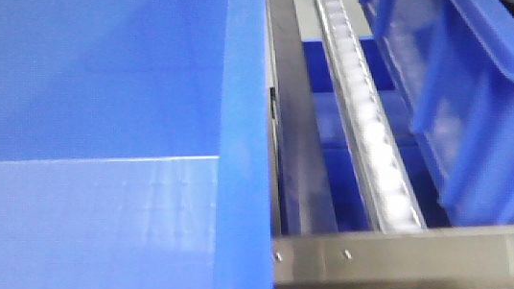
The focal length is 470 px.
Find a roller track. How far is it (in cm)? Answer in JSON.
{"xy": [371, 129], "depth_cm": 48.1}
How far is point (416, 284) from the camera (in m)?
0.387
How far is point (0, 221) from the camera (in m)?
0.325
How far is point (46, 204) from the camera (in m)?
0.324
